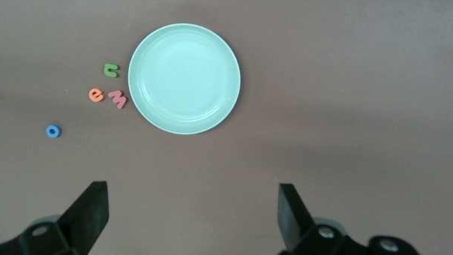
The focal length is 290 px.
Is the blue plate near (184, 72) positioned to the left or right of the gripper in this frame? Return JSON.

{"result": "left"}

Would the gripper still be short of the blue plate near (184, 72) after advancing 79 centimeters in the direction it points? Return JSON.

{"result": false}

